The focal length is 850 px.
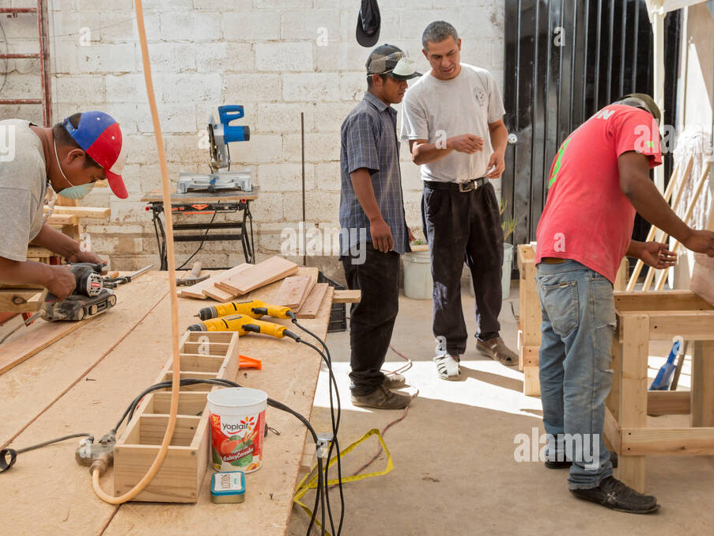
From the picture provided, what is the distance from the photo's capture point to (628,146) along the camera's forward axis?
10.5ft

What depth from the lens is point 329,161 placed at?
775cm

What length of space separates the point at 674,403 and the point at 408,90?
2.32 meters

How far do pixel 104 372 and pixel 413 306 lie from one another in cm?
465

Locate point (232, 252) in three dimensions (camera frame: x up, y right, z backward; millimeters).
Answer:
(146, -1151, -7838)

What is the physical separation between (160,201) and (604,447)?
4.42m

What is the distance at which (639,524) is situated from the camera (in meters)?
3.30

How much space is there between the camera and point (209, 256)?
309 inches

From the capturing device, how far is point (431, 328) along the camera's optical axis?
21.1 ft

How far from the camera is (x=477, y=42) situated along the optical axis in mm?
7601

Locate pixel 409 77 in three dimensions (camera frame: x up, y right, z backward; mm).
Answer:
(954, 261, -4305)

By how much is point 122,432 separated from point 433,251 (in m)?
3.30

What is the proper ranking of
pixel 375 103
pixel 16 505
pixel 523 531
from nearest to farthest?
pixel 16 505
pixel 523 531
pixel 375 103

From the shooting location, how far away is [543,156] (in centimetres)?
770

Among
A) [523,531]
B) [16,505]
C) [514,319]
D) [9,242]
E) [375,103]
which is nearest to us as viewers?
[16,505]

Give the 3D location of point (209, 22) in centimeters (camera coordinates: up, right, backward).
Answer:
(217, -130, -751)

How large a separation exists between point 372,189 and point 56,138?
6.23 feet

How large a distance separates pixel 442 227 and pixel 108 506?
139 inches

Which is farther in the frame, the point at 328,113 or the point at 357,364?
the point at 328,113

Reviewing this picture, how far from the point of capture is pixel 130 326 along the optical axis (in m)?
3.15

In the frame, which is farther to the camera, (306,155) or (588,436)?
(306,155)

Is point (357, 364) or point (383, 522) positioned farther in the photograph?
point (357, 364)

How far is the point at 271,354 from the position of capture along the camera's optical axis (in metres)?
2.81
